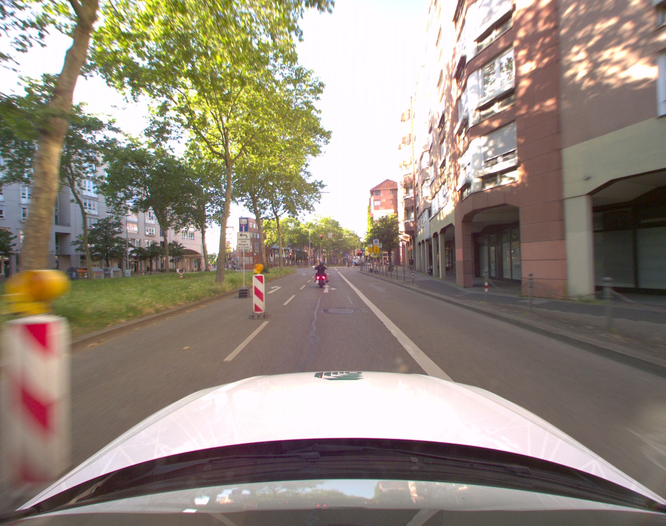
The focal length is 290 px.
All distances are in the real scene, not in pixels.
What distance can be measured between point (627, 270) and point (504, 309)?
5365mm

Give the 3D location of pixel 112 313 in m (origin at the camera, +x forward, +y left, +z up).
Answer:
(7.52, 5.69, -1.27)

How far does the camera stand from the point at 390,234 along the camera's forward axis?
35440 mm

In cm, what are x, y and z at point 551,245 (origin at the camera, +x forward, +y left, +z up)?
(928, -697, 54)

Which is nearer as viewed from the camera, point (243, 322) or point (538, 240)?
point (243, 322)

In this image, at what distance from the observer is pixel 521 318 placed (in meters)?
7.03

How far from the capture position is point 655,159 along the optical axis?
7117mm

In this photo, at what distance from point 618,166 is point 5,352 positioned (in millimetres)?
13739

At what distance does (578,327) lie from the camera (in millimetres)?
5861

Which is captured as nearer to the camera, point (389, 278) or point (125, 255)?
point (389, 278)

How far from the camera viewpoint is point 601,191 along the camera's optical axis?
8.51 metres

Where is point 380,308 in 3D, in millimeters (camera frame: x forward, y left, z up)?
(9604, -1544, -1493)

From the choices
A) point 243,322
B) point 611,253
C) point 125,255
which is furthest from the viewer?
point 125,255

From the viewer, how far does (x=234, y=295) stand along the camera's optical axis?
1413 centimetres

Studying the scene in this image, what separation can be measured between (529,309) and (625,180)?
460 cm

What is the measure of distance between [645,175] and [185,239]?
71414 mm

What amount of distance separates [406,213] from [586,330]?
33797 millimetres

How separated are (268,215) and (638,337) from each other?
38.1 meters

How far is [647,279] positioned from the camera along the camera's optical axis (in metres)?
9.34

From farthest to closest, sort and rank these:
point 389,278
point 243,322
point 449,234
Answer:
point 389,278 > point 449,234 > point 243,322

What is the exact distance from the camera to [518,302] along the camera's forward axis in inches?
364

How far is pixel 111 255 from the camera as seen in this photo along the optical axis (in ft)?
135

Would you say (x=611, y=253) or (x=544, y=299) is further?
(x=611, y=253)
